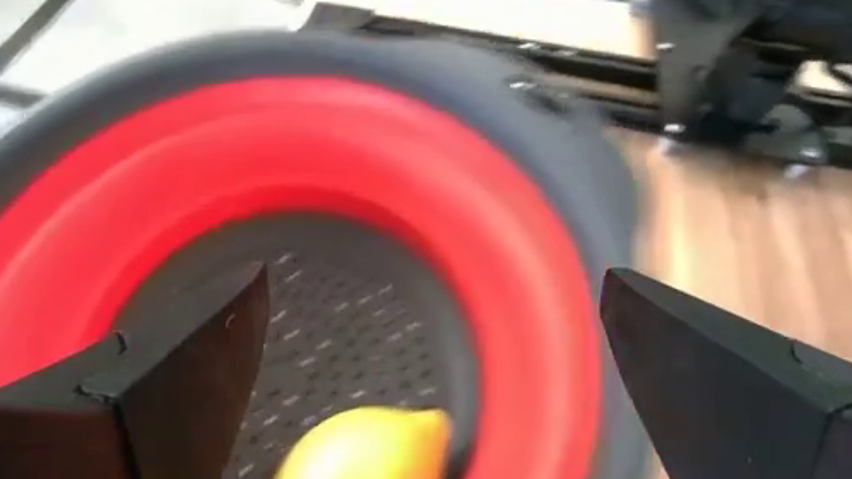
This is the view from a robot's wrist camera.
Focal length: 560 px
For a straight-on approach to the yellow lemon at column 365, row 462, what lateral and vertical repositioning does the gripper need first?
The move is 1.7 cm left and 6.1 cm down.

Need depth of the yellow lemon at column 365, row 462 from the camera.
Roughly 14.9 cm.

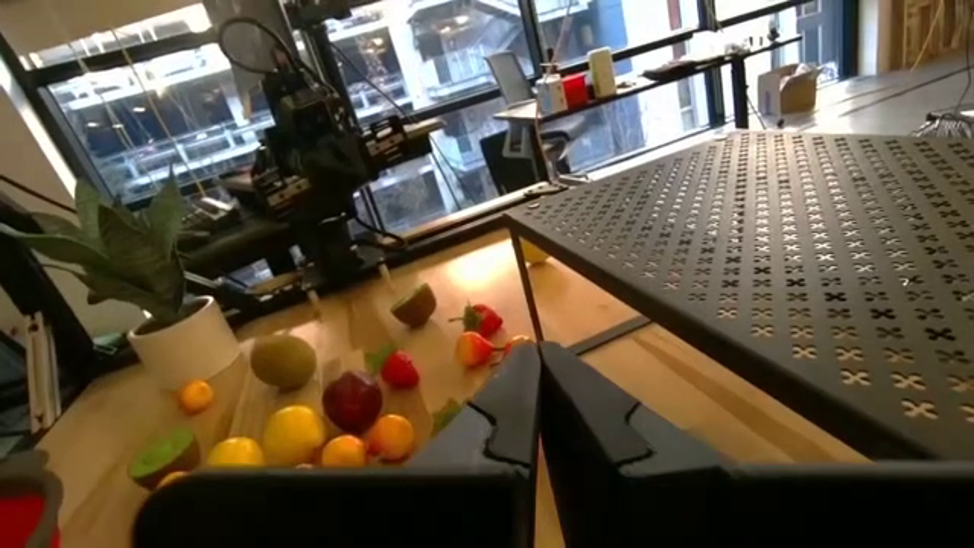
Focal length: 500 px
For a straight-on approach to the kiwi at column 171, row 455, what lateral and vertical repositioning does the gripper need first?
The move is 26.5 cm left and 21.0 cm down.

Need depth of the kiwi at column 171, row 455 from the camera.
Roughly 38.1 cm.

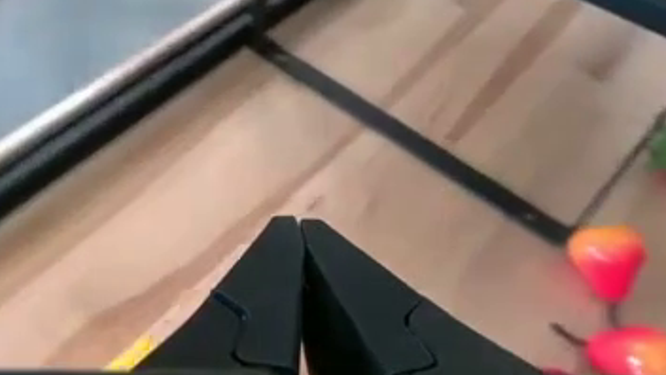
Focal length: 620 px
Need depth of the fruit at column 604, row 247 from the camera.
Roughly 28.7 cm.

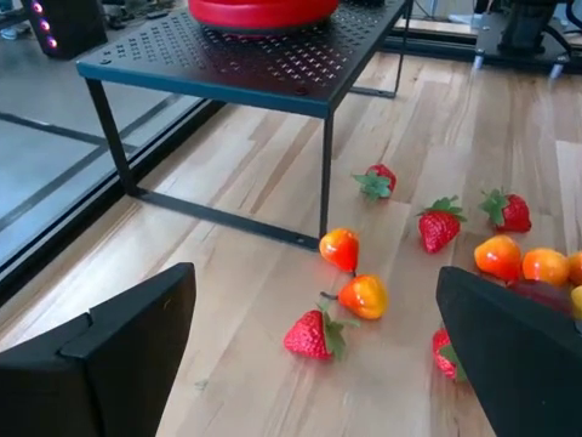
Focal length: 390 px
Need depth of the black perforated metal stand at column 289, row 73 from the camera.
Roughly 28.5 cm.

